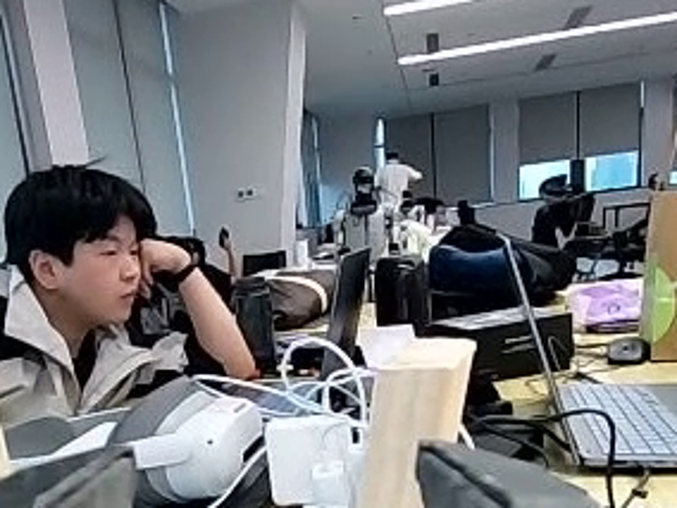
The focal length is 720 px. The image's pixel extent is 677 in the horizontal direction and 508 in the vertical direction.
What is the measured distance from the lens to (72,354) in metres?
1.16

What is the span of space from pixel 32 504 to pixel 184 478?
0.59 metres

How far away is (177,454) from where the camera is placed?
2.032 feet

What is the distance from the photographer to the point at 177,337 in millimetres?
1346

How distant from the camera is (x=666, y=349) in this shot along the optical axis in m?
1.23

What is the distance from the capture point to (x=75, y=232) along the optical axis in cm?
111.8

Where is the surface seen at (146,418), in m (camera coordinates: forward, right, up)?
(0.648, -0.179, -0.150)

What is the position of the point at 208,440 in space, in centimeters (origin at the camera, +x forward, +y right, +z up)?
(63.0, -11.7, -16.6)

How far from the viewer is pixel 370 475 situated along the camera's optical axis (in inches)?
6.69

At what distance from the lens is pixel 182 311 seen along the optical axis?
1.35m

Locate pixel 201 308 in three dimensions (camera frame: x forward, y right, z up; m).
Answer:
(1.305, -0.248, -0.097)

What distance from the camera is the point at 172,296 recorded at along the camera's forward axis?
1339 millimetres

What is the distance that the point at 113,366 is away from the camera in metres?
1.21
